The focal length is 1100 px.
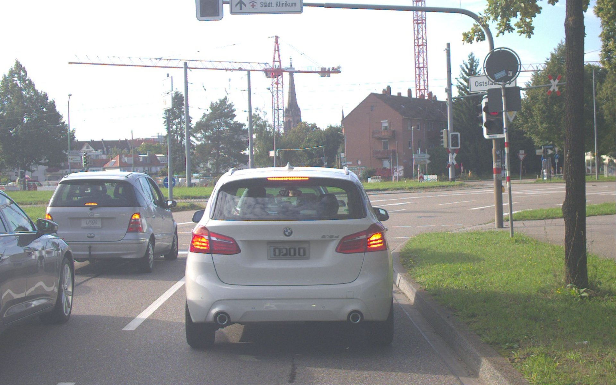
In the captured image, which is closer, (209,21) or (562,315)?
(562,315)

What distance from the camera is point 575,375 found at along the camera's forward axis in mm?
7210

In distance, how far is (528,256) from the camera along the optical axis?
16.6 meters

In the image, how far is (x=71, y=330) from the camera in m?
10.7

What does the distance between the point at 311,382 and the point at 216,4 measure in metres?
19.0

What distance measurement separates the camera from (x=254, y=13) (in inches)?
1040

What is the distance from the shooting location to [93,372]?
855cm

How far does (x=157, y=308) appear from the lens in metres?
12.5

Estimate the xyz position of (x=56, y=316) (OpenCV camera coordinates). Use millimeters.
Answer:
(-2455, 1249, 10831)

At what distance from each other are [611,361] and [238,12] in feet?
64.0

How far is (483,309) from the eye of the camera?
1047 centimetres

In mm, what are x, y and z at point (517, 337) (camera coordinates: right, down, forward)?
(1722, 1200, 8948)

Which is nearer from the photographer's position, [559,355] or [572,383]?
[572,383]

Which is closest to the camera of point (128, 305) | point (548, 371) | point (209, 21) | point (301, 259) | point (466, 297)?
point (548, 371)

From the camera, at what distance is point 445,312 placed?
35.8ft

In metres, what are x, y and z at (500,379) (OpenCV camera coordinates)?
(1.32, 1.28, 7.42)

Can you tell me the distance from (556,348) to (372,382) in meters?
1.48

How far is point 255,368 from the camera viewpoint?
870cm

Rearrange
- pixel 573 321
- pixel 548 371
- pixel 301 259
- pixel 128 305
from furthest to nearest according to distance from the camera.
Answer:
pixel 128 305 > pixel 573 321 > pixel 301 259 > pixel 548 371

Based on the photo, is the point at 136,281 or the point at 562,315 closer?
the point at 562,315

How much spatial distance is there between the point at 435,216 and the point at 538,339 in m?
25.4

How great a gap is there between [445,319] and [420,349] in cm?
113

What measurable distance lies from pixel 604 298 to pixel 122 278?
768cm
